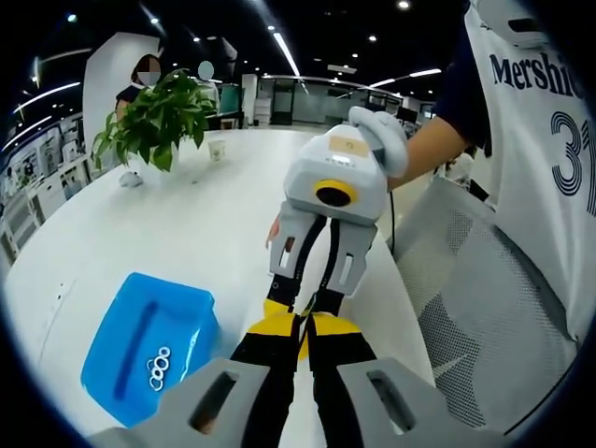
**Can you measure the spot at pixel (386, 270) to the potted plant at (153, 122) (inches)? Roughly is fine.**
Around 22 inches

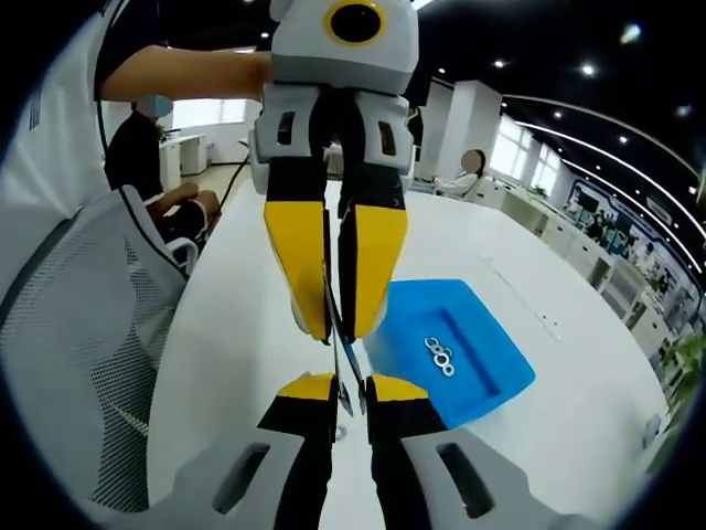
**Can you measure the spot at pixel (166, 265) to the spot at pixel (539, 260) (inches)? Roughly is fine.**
Around 37 inches

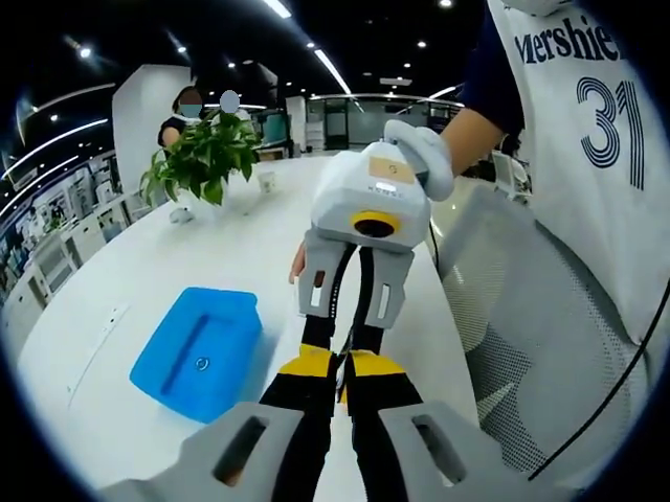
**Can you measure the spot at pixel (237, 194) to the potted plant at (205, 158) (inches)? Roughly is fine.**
Around 17 inches

